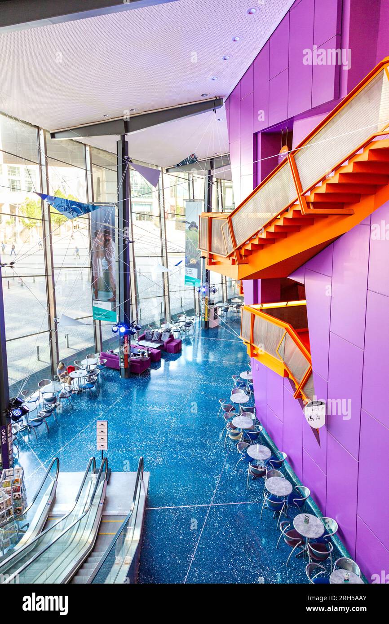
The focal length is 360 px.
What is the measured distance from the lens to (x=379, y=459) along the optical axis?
15.6 feet

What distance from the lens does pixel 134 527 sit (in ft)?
19.9

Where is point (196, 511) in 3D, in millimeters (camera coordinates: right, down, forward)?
(38, 3756, 6832)

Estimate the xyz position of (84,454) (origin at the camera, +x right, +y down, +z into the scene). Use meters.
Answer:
(-2.58, 3.36, 8.55)

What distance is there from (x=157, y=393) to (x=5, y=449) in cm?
507

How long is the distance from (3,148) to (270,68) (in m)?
7.22

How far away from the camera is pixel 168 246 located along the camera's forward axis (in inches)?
712

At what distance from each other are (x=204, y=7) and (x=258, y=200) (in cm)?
361

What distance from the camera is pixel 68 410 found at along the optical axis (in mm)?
10625

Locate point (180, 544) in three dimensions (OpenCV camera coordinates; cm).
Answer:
(-23, 391, 612)

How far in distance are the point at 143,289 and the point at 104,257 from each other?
14.4 feet

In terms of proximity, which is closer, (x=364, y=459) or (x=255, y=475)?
(x=364, y=459)

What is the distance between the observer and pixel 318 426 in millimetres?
6090

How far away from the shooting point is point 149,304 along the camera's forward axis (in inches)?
704

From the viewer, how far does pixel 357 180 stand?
402cm

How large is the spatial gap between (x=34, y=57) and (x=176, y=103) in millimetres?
4615

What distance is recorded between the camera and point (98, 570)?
4.54 metres

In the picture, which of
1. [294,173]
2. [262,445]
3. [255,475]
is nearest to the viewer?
[294,173]

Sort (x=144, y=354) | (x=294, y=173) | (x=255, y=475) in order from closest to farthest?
(x=294, y=173) < (x=255, y=475) < (x=144, y=354)

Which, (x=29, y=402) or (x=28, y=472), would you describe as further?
(x=29, y=402)

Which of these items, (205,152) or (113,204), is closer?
(113,204)

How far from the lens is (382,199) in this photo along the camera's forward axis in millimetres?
4234

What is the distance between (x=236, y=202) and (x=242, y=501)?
744cm
